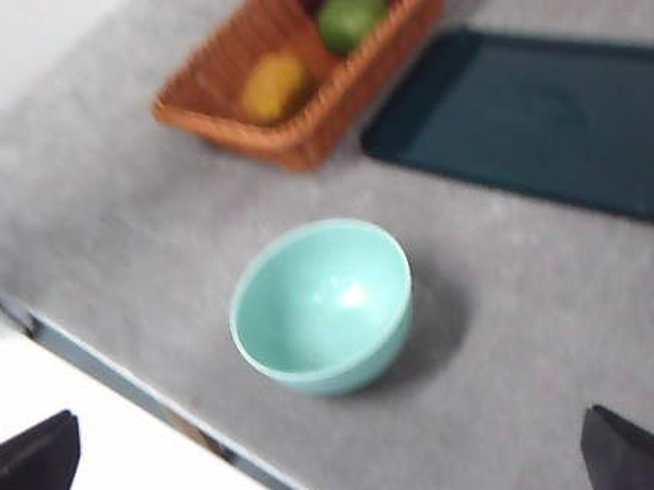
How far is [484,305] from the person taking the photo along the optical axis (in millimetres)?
448

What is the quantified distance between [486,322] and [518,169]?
131 millimetres

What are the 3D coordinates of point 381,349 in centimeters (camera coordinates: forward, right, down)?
(41.3, 3.3, 6.4)

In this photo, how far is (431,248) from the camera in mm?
494

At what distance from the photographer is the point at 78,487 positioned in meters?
0.470

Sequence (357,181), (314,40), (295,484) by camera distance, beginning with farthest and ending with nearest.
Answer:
1. (314,40)
2. (357,181)
3. (295,484)

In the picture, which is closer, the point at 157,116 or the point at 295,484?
the point at 295,484

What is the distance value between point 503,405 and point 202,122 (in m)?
0.343

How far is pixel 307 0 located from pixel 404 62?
12.5 centimetres

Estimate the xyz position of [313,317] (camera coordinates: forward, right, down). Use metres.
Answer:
(0.491, -0.010, 0.053)

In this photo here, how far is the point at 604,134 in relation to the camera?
0.498 m

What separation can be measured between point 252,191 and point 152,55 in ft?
1.065

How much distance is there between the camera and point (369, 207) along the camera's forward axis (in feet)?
1.782

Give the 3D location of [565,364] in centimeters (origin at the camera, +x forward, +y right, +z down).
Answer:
(40.1, 14.0, 7.1)

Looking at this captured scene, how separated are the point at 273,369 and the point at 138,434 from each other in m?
0.126

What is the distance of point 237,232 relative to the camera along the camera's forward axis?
578mm

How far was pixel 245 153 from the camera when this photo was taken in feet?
2.106

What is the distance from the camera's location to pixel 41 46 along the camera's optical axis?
5.155 ft

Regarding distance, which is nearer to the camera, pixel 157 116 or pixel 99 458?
pixel 99 458

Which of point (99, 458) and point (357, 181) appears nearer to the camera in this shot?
point (99, 458)

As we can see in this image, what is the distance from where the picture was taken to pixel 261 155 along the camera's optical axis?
0.601m

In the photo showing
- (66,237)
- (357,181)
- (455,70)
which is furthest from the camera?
(66,237)
